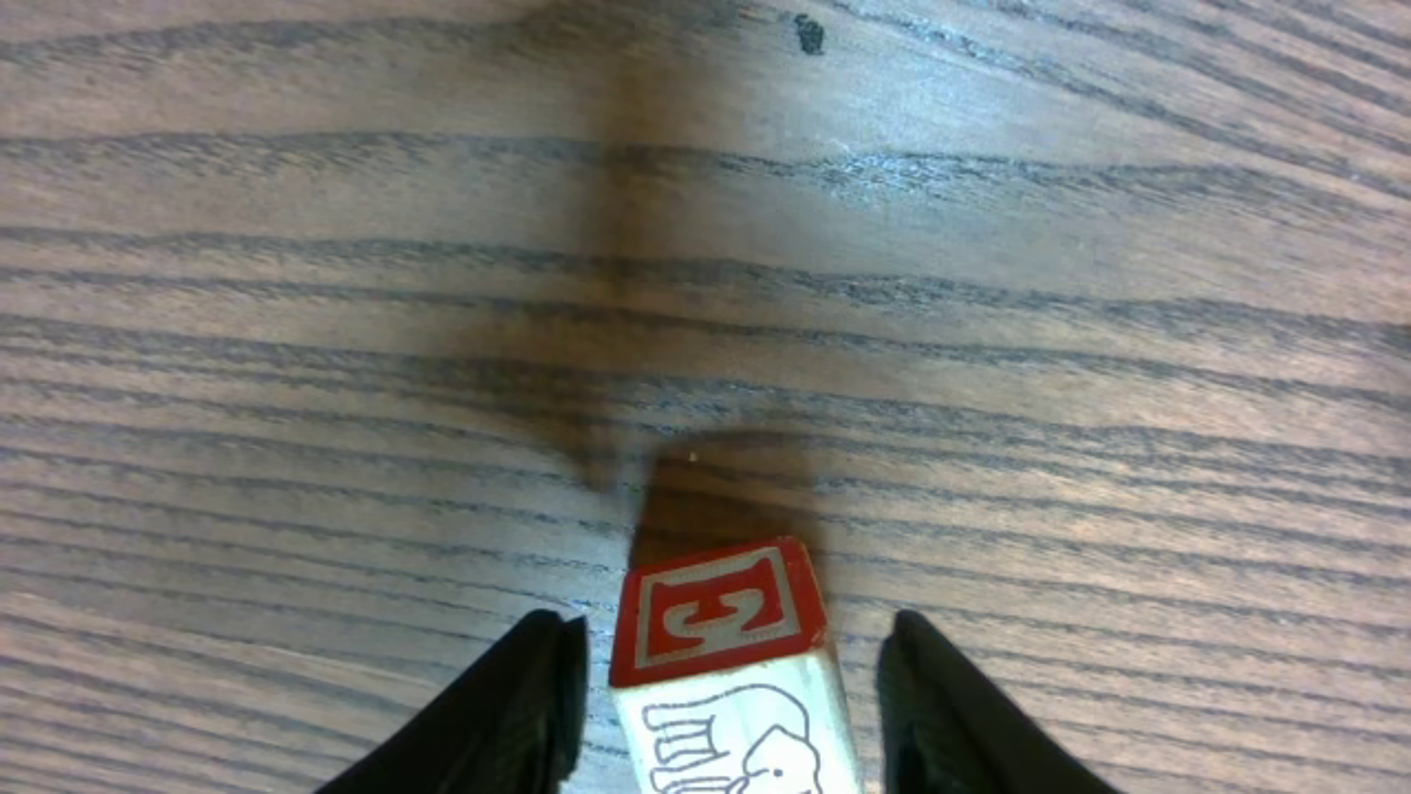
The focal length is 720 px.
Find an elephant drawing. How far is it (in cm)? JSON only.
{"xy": [733, 748], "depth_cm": 9.3}
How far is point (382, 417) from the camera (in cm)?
11.1
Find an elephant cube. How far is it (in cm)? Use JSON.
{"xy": [728, 684], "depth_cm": 9.0}
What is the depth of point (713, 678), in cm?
9.0
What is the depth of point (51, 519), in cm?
11.5
